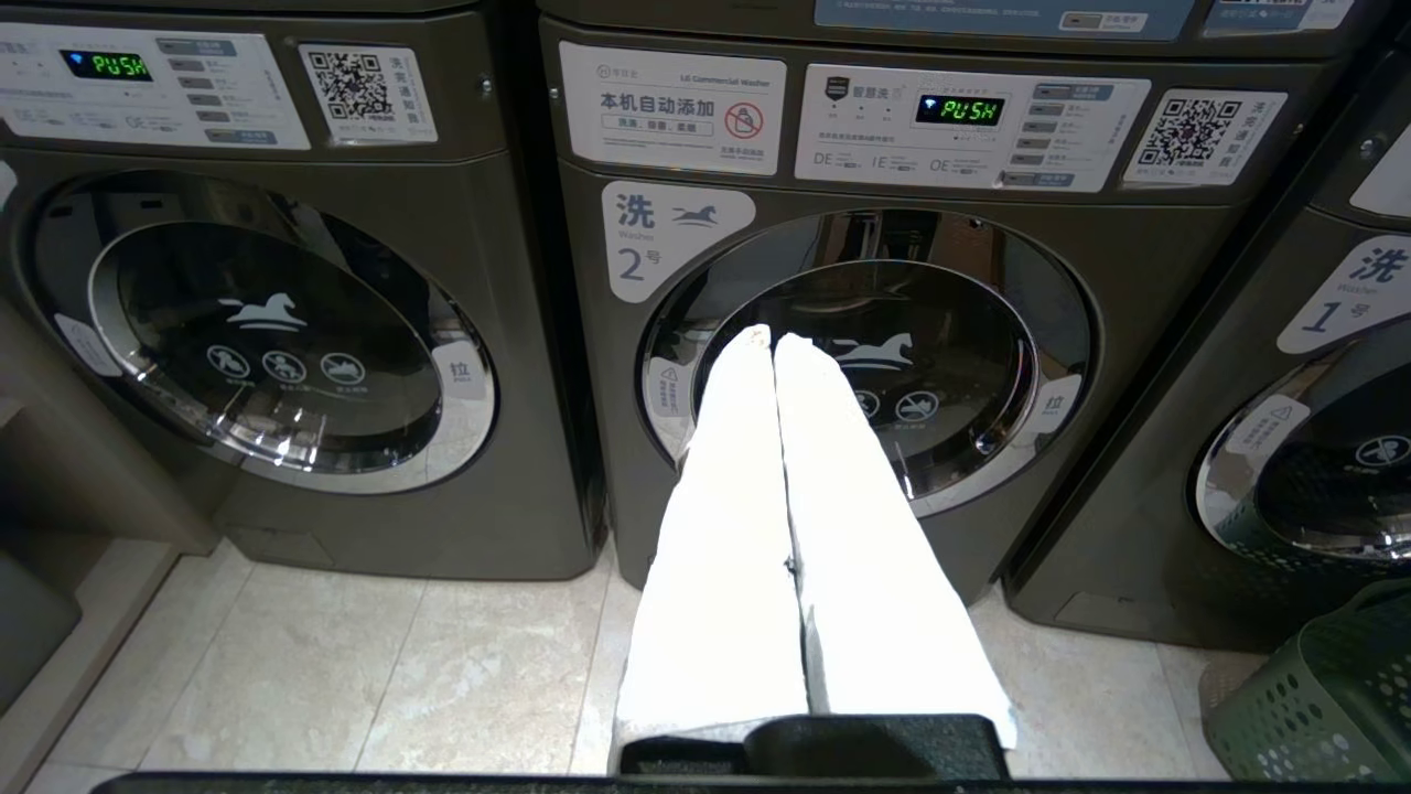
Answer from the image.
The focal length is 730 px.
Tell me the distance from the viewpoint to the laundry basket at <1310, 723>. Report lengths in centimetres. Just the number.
95.0
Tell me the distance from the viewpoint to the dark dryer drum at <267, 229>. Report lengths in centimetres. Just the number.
75.8
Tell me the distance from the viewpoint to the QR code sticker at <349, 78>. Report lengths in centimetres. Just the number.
62.7
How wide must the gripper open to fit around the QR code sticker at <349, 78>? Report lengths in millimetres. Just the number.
62
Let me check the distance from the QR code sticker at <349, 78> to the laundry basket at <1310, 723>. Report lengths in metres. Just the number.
1.353
